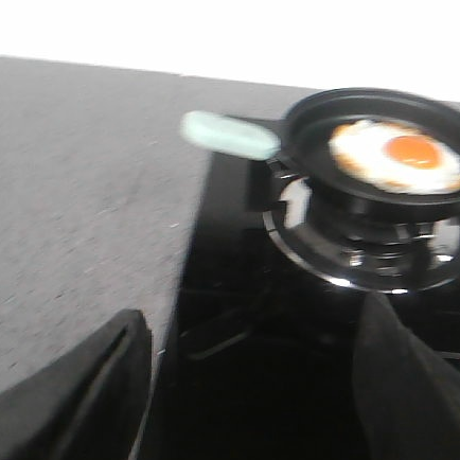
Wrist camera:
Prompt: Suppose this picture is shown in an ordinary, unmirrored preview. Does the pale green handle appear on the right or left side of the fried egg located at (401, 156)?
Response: left

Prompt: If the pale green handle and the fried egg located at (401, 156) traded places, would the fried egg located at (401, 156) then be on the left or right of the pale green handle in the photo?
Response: left

